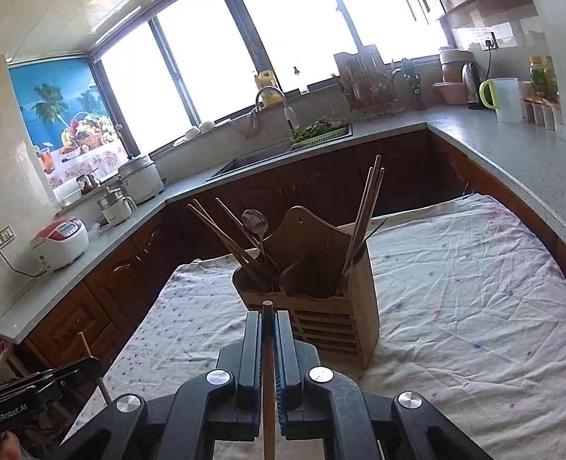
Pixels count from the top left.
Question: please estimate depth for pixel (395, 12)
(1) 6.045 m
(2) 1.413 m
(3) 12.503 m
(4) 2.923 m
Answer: 2

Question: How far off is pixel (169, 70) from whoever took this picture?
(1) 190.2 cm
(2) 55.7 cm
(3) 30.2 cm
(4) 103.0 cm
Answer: 1

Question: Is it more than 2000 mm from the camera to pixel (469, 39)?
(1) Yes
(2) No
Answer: 2

